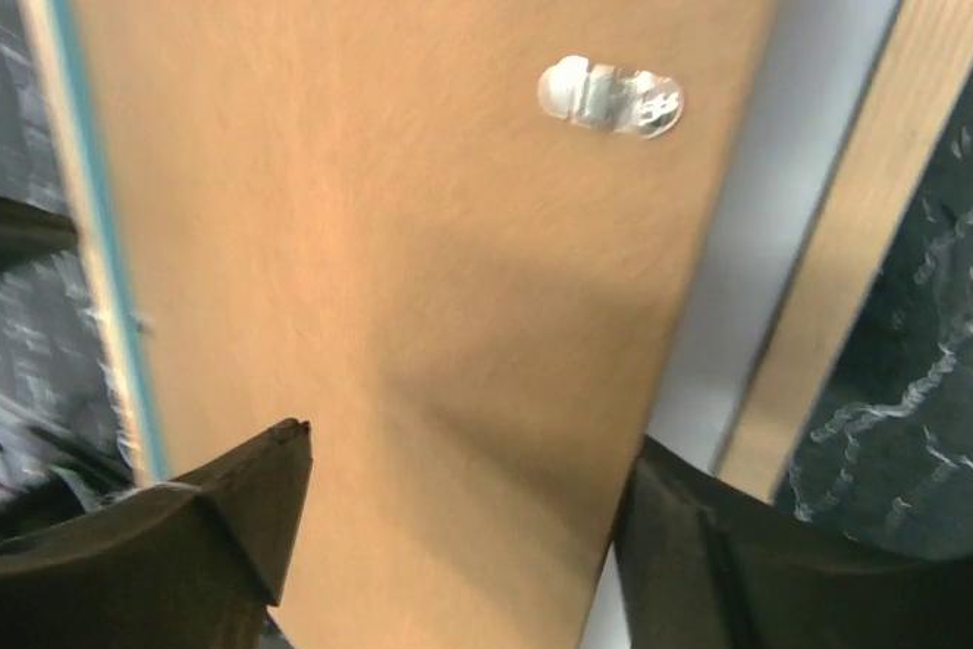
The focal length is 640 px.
Where is the small metal clip at [606, 99] left-right relative to the gripper fingers, and how far? [millimeters] A rough figure will do. Number only. Positive means right.
Answer:
+28
Estimate depth: the small metal clip at [606, 99]. [millimeters] A rough figure will do. Number only.
Answer:
106
